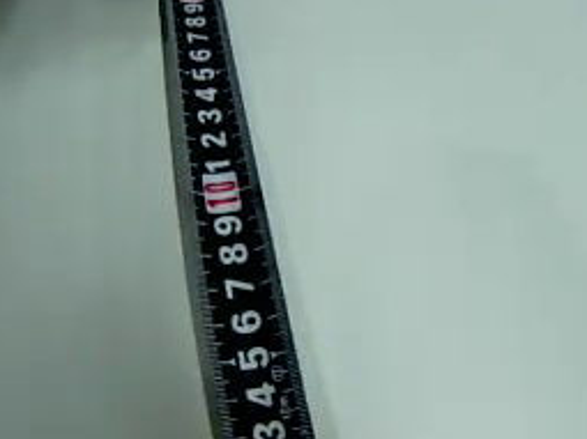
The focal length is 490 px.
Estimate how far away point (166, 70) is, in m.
0.168
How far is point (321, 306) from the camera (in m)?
0.147
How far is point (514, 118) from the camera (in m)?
0.169
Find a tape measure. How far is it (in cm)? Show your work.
Position in the image: (245, 334)
Edges: (188, 263), (271, 244)
Size in pixels = √((271 - 188)² + (263 - 244)²) = 85 px
Physical size ≈ 2.4 cm
Distance from the camera = focal length × physical size / size in pixels = 490 × 2.4 / 85 = 13.8 cm
